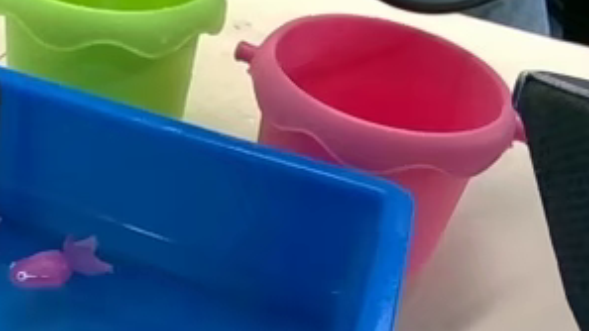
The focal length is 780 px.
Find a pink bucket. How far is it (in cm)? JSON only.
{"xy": [371, 96], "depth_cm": 38.2}
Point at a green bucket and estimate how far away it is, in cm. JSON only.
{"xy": [121, 46], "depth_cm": 33.2}
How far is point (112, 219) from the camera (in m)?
0.311
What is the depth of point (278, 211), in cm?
28.8
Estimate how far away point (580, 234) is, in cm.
8.4
